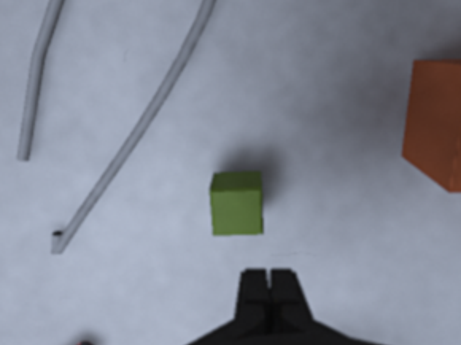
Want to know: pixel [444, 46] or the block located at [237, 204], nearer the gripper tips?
block located at [237, 204]
